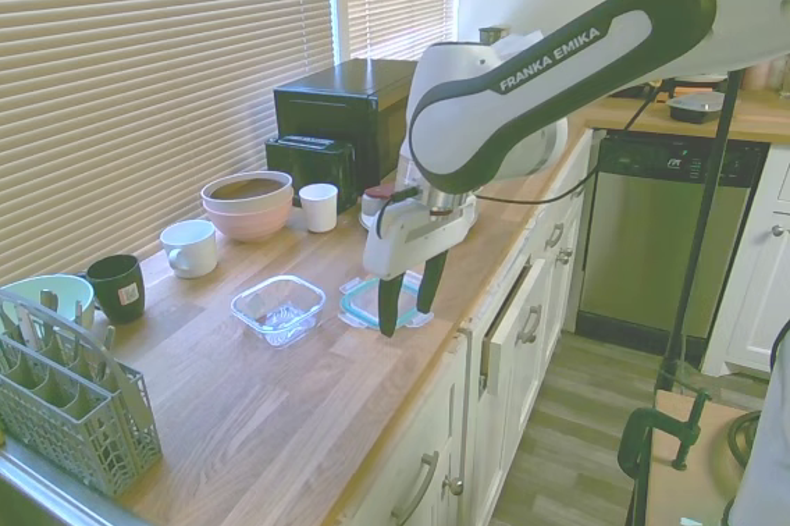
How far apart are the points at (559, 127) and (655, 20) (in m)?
0.173
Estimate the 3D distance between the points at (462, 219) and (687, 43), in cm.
37.4
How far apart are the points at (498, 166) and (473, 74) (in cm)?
13.4
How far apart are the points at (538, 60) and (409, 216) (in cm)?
23.0
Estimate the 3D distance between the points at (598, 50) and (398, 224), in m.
0.266
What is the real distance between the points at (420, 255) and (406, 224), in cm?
6.8
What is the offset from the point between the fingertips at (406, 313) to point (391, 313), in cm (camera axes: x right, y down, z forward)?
-2.5, -0.8, -5.1
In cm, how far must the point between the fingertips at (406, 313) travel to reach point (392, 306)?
6.5
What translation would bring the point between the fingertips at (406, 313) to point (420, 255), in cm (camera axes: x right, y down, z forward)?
0.9, -8.1, -6.9
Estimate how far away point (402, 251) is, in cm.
62.5
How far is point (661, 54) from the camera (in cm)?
38.2
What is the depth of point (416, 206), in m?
0.623
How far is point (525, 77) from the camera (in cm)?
43.6
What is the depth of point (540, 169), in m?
0.563
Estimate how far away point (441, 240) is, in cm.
69.5
